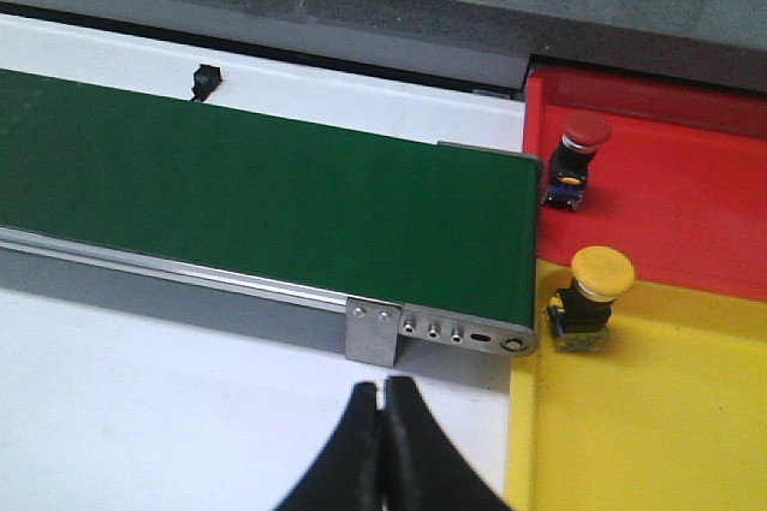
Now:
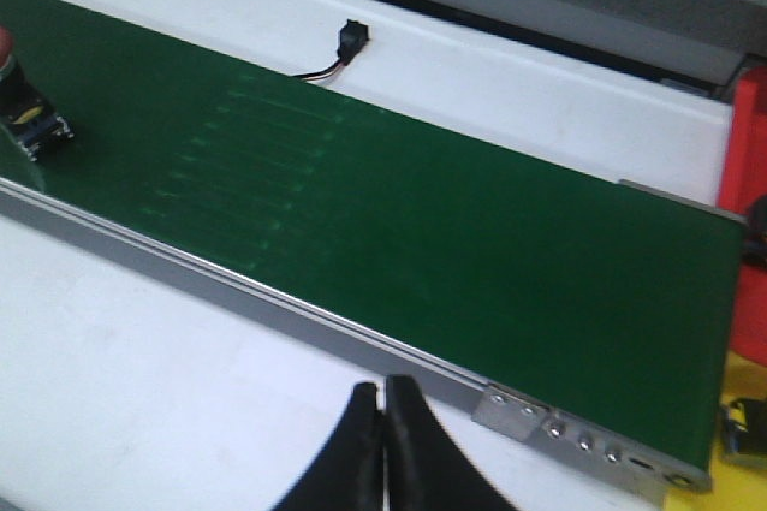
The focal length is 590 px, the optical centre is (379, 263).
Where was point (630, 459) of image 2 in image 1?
[472, 336]
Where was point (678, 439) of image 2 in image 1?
[507, 311]
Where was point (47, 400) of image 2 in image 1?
out of view
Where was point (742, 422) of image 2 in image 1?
[560, 306]
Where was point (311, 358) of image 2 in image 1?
[191, 333]
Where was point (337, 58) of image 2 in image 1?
[193, 95]
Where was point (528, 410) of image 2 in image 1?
[384, 314]
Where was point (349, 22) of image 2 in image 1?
[202, 66]
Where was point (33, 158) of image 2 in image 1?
out of view
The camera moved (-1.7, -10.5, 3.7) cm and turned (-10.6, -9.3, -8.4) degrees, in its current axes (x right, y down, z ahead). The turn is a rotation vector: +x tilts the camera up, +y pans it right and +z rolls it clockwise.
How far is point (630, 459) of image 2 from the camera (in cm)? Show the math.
Same point in image 1: (472, 336)
Lens distortion: small
Without the rotation = (472, 336) rotated by (10.6, 9.3, 8.4) degrees = (568, 248)
Shift in y = 248 - 459 = -211 px
Pixels from centre = 248 - 263 = -15 px
Depth = (focal length * move down - pixels from centre * move ahead) / shift = (590 * (-10.5) - (-15) * 3.7) / (-211) = (-6195 - (-55.5)) / (-211) = -6139.5 / (-211) = 29.1 cm
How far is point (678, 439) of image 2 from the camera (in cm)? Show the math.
Same point in image 1: (507, 311)
Lens distortion: small
Without the rotation = (507, 311) rotated by (10.6, 9.3, 8.4) degrees = (611, 228)
Shift in y = 228 - 439 = -211 px
Pixels from centre = 228 - 263 = -35 px
Depth = (focal length * move down - pixels from centre * move ahead) / shift = (590 * (-10.5) - (-35) * 3.7) / (-211) = (-6195 - (-129.5)) / (-211) = -6065.5 / (-211) = 28.7 cm
